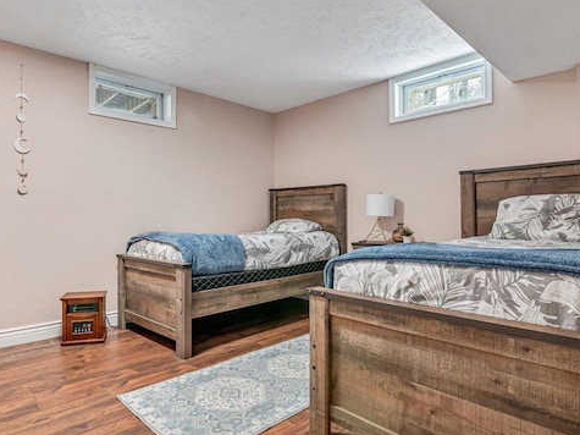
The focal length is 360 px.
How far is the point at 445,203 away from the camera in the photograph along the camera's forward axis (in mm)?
3611

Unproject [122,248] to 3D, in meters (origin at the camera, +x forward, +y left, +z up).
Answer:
(3.44, 1.67, -0.31)

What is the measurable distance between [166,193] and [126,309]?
128 centimetres

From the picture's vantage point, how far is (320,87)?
413 cm

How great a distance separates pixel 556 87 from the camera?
3.10m

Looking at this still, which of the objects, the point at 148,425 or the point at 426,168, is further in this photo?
the point at 426,168

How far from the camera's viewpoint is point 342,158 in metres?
4.37

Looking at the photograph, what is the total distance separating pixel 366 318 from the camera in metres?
1.56

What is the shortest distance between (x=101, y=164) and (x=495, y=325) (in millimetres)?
3320

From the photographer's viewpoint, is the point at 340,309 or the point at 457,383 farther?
the point at 340,309

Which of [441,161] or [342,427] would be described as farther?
[441,161]

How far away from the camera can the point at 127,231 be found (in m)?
3.49

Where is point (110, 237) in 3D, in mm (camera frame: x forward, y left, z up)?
(3360, 1756, -196)

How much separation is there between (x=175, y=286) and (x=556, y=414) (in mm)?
2268

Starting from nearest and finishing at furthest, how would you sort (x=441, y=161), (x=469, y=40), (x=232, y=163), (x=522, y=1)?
(x=522, y=1)
(x=469, y=40)
(x=441, y=161)
(x=232, y=163)

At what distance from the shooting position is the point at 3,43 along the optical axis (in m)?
2.71

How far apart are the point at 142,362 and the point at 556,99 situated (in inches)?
148

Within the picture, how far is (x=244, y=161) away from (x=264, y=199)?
2.01 ft

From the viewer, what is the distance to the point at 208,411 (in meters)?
1.90

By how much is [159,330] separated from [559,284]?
258 cm

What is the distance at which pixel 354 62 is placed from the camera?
3.48m

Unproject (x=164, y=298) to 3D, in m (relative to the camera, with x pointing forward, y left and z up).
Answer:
(2.83, 1.02, -0.65)

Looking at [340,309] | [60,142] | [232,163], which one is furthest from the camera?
[232,163]
